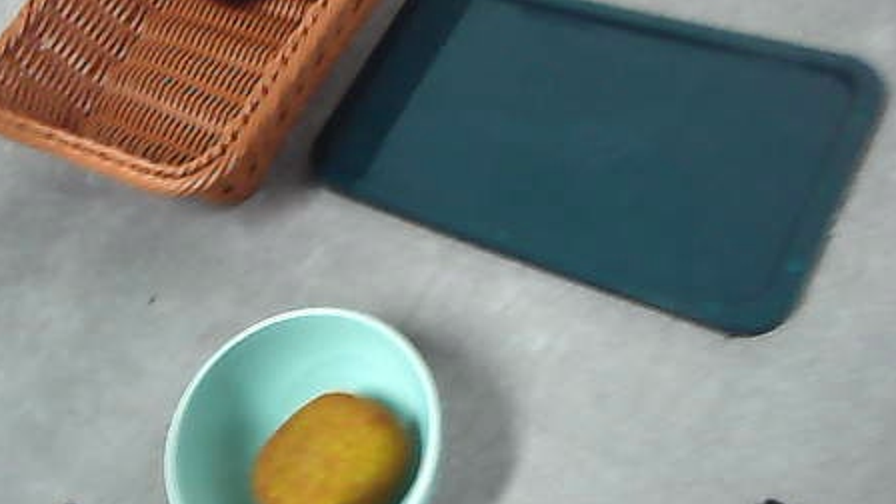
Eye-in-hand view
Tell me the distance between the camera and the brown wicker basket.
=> about 56.6 centimetres
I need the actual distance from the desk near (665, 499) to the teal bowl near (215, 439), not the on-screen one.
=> about 20.0 centimetres
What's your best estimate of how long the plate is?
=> about 26.8 centimetres
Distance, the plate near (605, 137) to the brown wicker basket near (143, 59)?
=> about 29.5 centimetres
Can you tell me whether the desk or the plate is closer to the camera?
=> the desk
